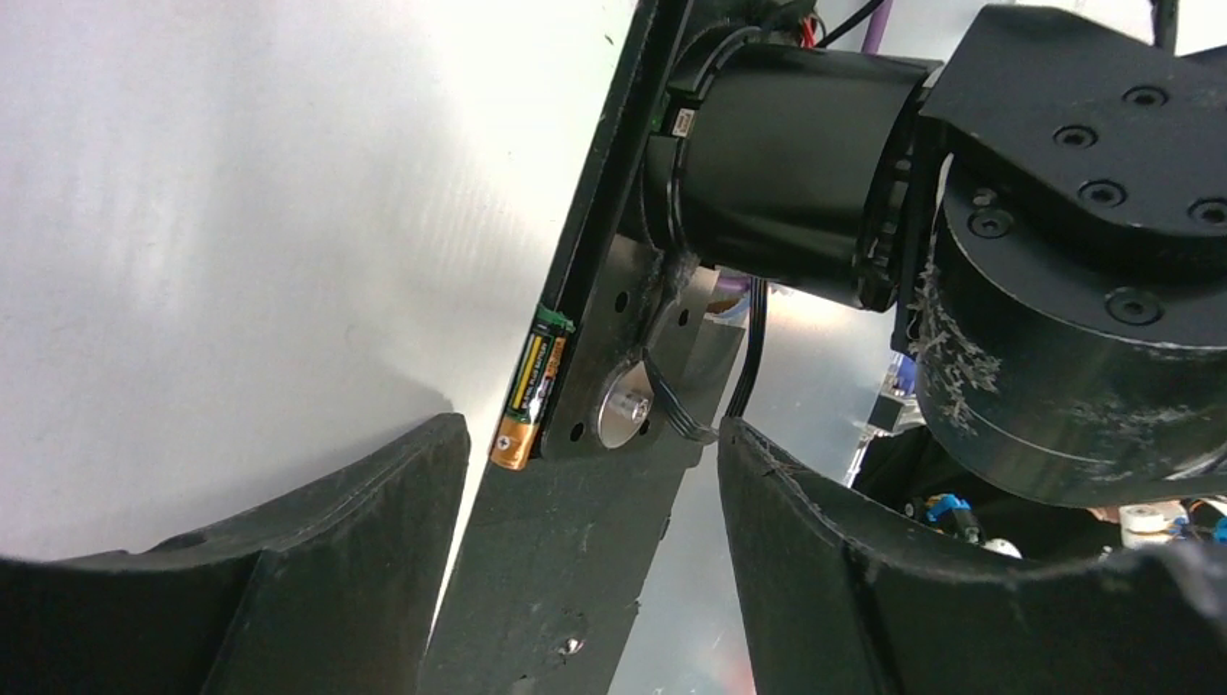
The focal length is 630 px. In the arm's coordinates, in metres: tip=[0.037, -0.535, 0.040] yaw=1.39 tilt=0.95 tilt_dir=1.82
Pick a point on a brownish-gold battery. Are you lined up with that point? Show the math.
Brownish-gold battery: at (530, 400)
Spot straight below the gripper: (509, 386)
Error right in the image ≈ 0.003 m
Error up in the image ≈ -0.006 m
Image right, in the arm's axes = (cos(yaw), sin(yaw)) = (cos(1.39), sin(1.39)) = (0.180, 0.984)
Image up, in the arm's axes = (-sin(yaw), cos(yaw)) = (-0.984, 0.180)
Move = error right × image right + error up × image up = 0.003 × (0.180, 0.984) + (-0.006) × (-0.984, 0.180) = (0.006, 0.002) m
Target = tip + move = (0.037, -0.535) + (0.006, 0.002) = (0.043, -0.533) m
Distance to move = √(0.006² + 0.002²) = 0.006 m
Lined up (within 0.02 m)? 0.006 < 0.02, so yes
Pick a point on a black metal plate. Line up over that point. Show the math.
Black metal plate: at (578, 565)
Spot straight below the gripper: (509, 386)
Error right in the image ≈ 0.024 m
Error up in the image ≈ -0.093 m
Image right, in the arm's axes = (cos(yaw), sin(yaw)) = (cos(1.39), sin(1.39)) = (0.180, 0.984)
Image up, in the arm's axes = (-sin(yaw), cos(yaw)) = (-0.984, 0.180)
Move = error right × image right + error up × image up = 0.024 × (0.180, 0.984) + (-0.093) × (-0.984, 0.180) = (0.096, 0.007) m
Target = tip + move = (0.037, -0.535) + (0.096, 0.007) = (0.133, -0.528) m
Distance to move = √(0.096² + 0.007²) = 0.096 m
Lined up to begin with (within 0.02 m)? 0.096 ≥ 0.02, so no
